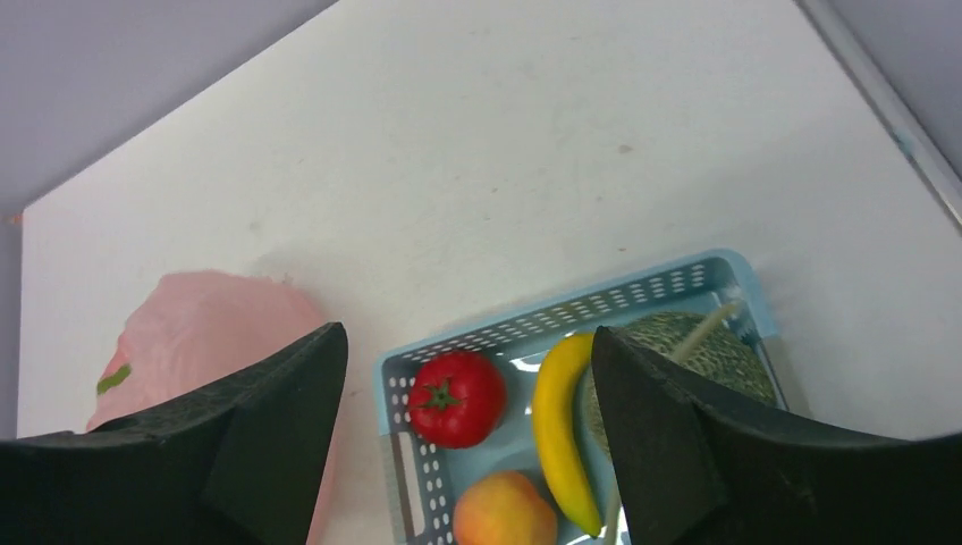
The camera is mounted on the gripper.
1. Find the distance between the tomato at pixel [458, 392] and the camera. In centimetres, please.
I'd say 39.0 cm.
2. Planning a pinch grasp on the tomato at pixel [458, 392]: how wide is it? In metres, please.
Somewhere near 0.080 m.
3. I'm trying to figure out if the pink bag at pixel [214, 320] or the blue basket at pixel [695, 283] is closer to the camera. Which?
The blue basket sits closer.
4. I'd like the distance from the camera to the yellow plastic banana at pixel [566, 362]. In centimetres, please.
Its depth is about 39.5 cm.
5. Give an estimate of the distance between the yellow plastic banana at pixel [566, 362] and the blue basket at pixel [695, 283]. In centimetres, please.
Approximately 11.6 cm.
